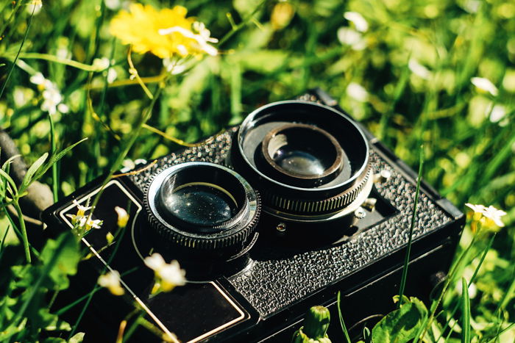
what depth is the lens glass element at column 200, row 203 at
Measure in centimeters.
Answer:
35.8 centimeters
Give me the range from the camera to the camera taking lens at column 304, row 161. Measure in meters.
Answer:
0.386 meters
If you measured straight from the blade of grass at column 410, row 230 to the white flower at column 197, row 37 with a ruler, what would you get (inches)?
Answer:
3.7 inches
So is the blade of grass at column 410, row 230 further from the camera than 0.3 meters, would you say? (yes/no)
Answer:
yes
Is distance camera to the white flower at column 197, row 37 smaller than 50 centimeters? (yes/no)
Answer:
yes
